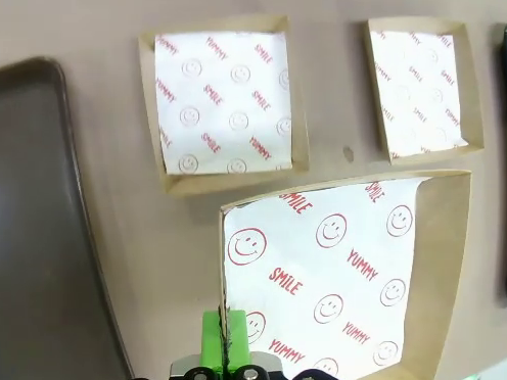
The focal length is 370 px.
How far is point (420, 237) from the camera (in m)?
0.184
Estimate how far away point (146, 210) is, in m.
0.339
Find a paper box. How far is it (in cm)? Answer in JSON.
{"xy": [175, 184], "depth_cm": 32.9}
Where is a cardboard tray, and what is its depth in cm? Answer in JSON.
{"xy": [405, 24], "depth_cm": 31.6}
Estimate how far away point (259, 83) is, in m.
0.325
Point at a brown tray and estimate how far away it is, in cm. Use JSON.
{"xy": [16, 330], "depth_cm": 34.4}
